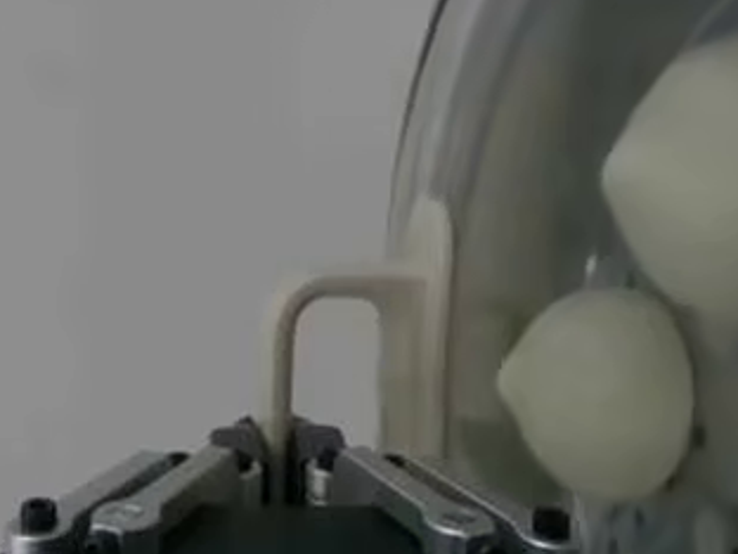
Looking through the camera, the point at (x=637, y=332) is about 26.6 centimetres away.
Measured in 3D, the distance from the point at (x=249, y=188) to the point at (x=216, y=41) is 8.2 centimetres.
The distance from the camera to the point at (x=159, y=46) comes out to 40.4 centimetres.
From the lens, the point at (x=358, y=145) is about 43.3 centimetres away.
When the point at (x=216, y=41) and the point at (x=616, y=320) are compared by camera distance, the farther is the point at (x=216, y=41).
The point at (x=24, y=228) is at a depth of 39.6 centimetres.
